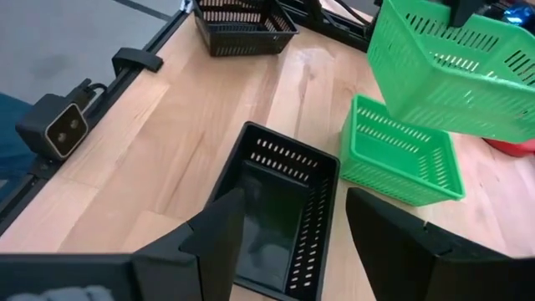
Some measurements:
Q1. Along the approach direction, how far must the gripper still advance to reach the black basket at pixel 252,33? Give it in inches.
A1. 13.3

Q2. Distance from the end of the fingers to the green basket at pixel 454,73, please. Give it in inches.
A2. 5.6

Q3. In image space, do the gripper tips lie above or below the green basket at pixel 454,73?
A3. below

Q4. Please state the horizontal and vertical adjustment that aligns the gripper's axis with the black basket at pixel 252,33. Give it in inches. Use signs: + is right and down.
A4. [-1.3, -3.1]

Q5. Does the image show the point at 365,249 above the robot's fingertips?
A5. no

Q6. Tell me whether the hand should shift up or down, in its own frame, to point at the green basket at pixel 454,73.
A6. up

